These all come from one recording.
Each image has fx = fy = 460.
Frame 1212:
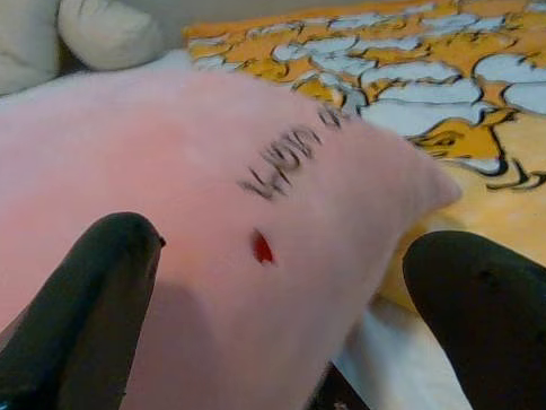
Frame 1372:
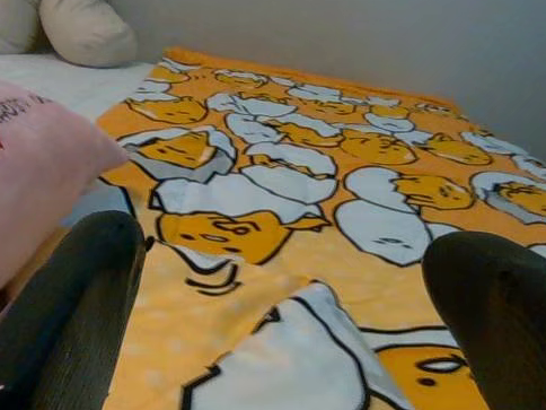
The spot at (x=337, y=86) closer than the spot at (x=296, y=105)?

No.

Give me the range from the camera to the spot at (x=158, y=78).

40.3 inches.

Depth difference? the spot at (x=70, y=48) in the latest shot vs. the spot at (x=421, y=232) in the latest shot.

19.0 inches.

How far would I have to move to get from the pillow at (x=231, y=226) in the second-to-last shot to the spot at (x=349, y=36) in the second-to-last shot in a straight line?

35.1 inches.

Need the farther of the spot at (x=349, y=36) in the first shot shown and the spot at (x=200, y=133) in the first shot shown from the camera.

The spot at (x=349, y=36) in the first shot shown.

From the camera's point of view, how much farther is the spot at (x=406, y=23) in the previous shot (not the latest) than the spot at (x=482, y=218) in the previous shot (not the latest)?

27.0 inches.

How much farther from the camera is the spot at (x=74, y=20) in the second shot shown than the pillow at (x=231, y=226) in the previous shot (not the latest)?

34.7 inches.

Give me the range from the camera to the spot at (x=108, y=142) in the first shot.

6.9 inches.

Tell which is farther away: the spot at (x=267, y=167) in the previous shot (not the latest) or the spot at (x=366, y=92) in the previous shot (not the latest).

The spot at (x=366, y=92) in the previous shot (not the latest).

